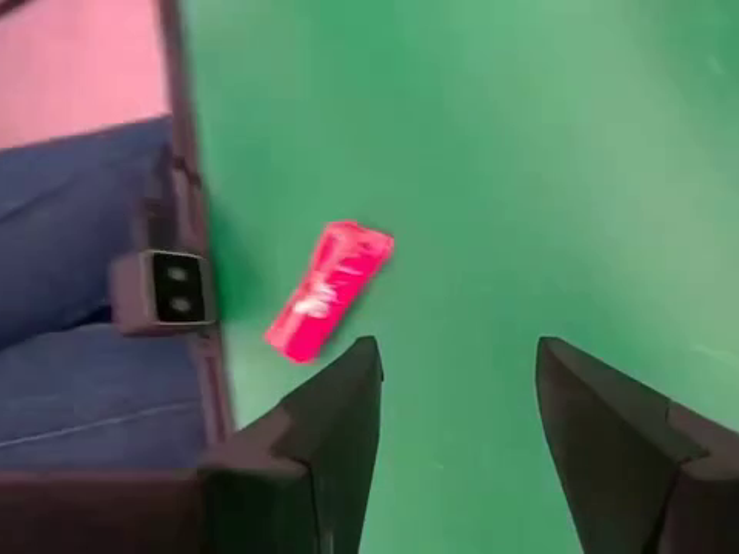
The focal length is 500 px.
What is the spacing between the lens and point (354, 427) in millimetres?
73

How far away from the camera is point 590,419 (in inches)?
3.17

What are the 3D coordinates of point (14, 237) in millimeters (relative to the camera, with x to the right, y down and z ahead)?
(-293, -33, 443)

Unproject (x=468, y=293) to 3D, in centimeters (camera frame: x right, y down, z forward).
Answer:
(5.3, 0.8, 25.8)

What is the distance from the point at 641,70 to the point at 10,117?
2049mm

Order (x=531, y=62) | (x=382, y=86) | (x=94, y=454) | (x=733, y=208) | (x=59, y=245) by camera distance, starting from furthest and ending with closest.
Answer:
(x=59, y=245)
(x=94, y=454)
(x=382, y=86)
(x=531, y=62)
(x=733, y=208)

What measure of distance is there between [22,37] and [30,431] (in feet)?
6.04

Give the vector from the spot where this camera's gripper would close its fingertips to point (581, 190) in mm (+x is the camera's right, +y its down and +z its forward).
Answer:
(84, -61, 130)

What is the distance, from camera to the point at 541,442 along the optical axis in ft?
0.78

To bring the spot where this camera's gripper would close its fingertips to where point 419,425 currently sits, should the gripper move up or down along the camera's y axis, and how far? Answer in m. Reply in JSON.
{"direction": "down", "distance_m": 0.061}

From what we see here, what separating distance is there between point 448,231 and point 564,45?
4.39 inches

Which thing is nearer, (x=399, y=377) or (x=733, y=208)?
(x=733, y=208)

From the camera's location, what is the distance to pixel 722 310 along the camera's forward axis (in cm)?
20.8

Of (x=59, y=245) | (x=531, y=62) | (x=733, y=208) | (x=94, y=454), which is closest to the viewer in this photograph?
(x=733, y=208)

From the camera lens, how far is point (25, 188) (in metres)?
0.45

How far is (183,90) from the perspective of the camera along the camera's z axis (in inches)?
13.95

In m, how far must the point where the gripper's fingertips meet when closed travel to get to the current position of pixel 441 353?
0.16

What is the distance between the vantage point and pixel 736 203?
20.8 cm

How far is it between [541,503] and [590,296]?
0.10 meters

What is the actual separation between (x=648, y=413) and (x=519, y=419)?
0.619ft

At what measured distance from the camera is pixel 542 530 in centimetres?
23.5

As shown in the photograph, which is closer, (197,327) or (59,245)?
(197,327)

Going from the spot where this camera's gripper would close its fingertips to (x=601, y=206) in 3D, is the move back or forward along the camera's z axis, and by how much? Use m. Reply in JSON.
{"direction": "forward", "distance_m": 0.125}

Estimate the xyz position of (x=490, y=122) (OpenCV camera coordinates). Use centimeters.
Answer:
(6.4, -8.2, 25.9)

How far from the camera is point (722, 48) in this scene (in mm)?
214

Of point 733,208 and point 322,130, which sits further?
point 322,130

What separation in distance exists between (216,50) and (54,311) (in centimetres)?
27.3
